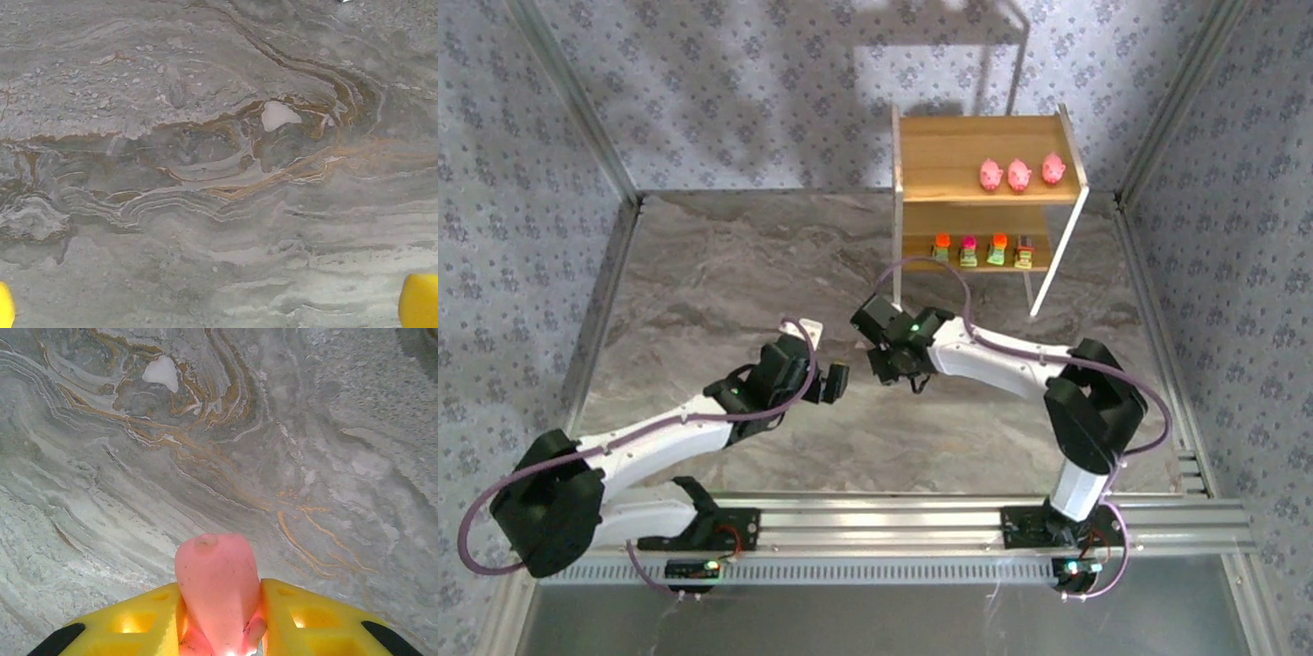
Need depth of point 160,314 from the camera. Measure in centimetres. Just the number.
17.5

Where along the depth axis is point 59,132, counting from the camera, in centimetres? Just the number.
20.4

Quick check: how far is point 367,264 from point 160,314, in centimetres? Just the number.
10.0

Work out how far point 268,233 is from point 298,211. Measure in centimetres. Just the number.
1.9

